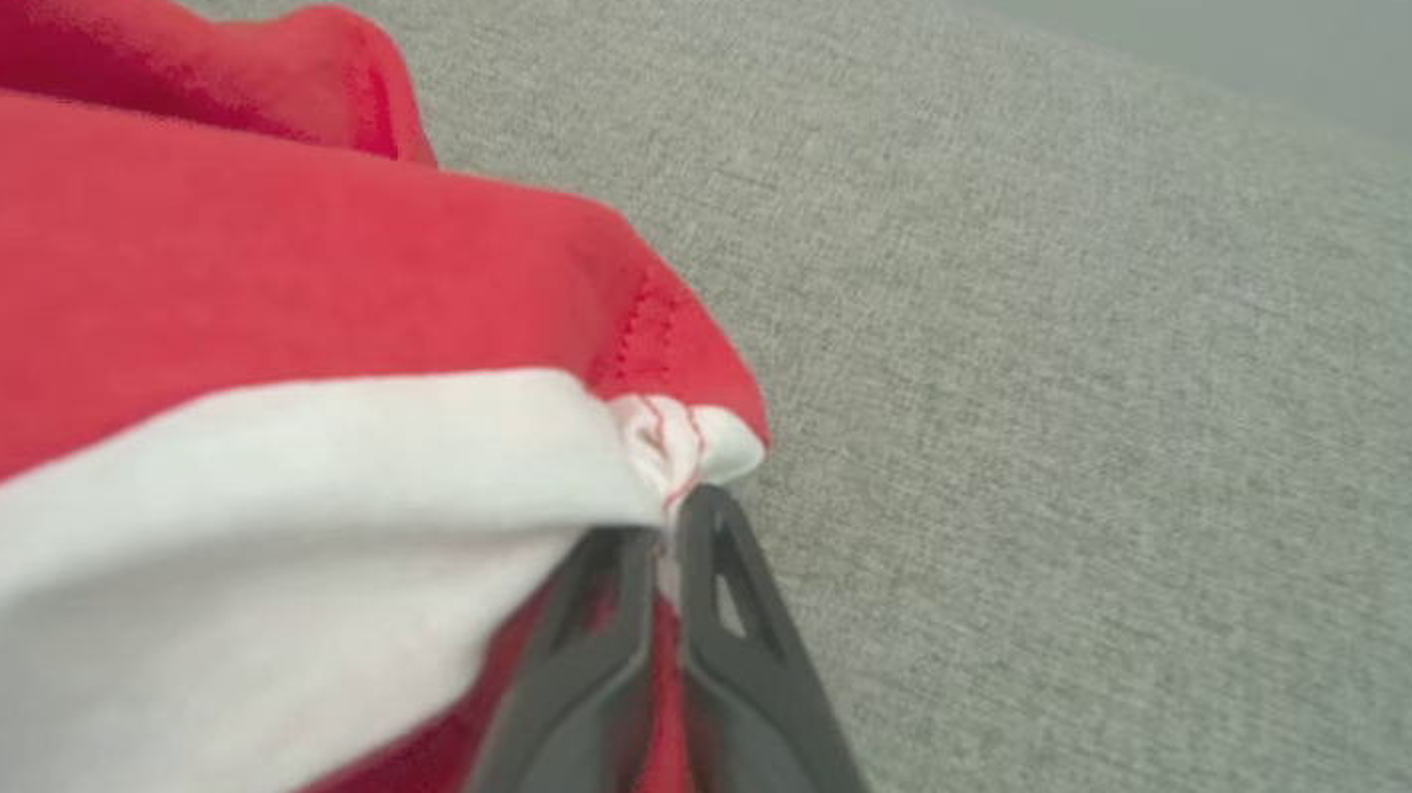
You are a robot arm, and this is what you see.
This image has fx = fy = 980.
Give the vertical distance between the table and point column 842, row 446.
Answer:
It's 0 mm up.
